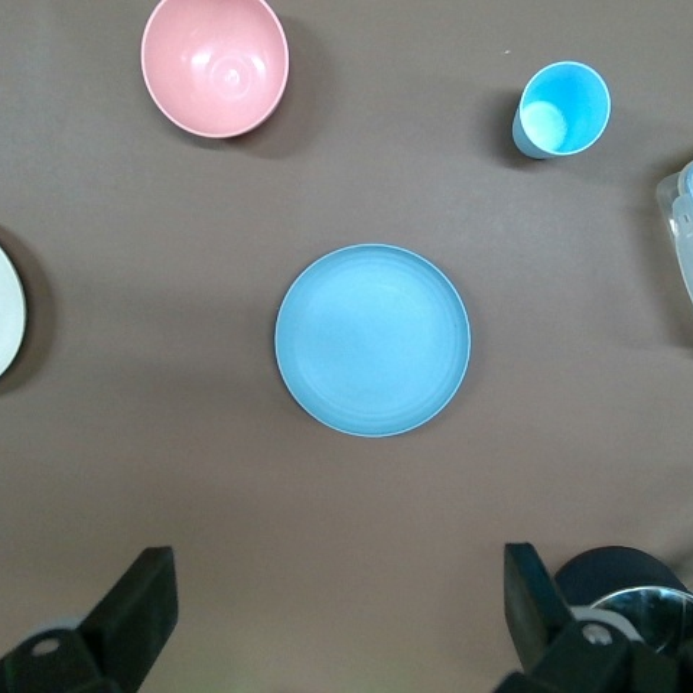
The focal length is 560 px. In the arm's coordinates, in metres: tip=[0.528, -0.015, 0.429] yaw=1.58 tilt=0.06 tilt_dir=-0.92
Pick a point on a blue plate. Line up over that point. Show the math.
Blue plate: at (373, 338)
Where the gripper would land: (385, 342)
Offset right in the picture ≈ -0.013 m
Offset up in the picture ≈ 0.004 m
Picture right, in the arm's axes = (cos(yaw), sin(yaw)) = (cos(1.58), sin(1.58)) = (-0.009, 1.000)
Picture up, in the arm's axes = (-sin(yaw), cos(yaw)) = (-1.000, -0.009)
Move = offset right × picture right + offset up × picture up = -0.013 × (-0.009, 1.000) + 0.004 × (-1.000, -0.009) = (-0.004, -0.013) m
New position = tip + move = (0.528, -0.015) + (-0.004, -0.013) = (0.524, -0.028) m
Distance to move = √((-0.004)² + (-0.013)²) = 0.014 m
Lined up before the move (within 0.02 m)? 0.014 < 0.02, so yes
